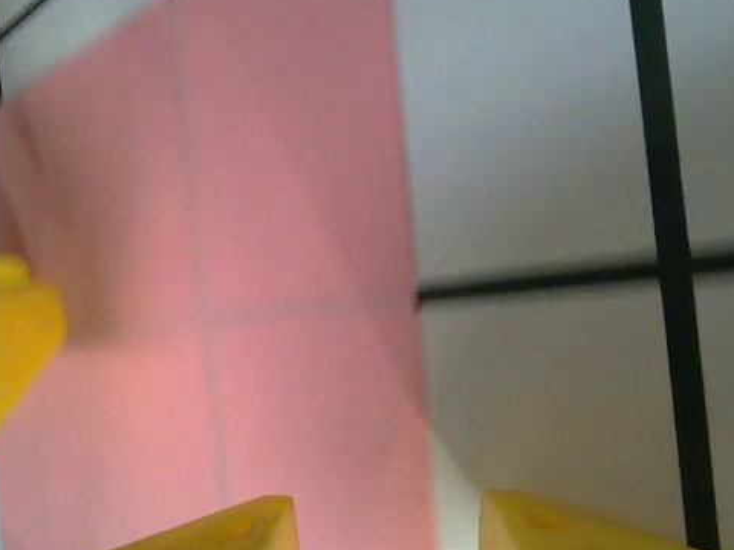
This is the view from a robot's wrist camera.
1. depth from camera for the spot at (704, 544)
76 mm.
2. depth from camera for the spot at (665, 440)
79 mm.
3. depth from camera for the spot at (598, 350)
85 mm.
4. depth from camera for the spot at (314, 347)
119 mm.
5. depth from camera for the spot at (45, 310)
151 mm.
